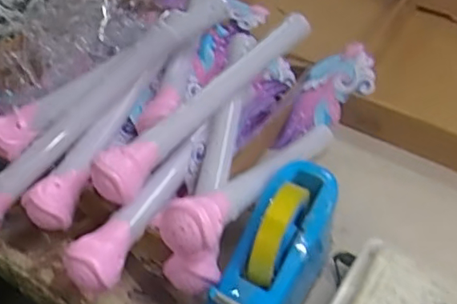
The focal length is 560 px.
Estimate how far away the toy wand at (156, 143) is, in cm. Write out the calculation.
Opposite edges: (99, 193), (293, 14)
Physical size ≈ 29.0 cm
Apparent size = √((293 - 99)² + (193 - 14)²) = 264 px
Depth = focal length × physical size / apparent size = 560 × 29.0 / 264 = 61.5 cm
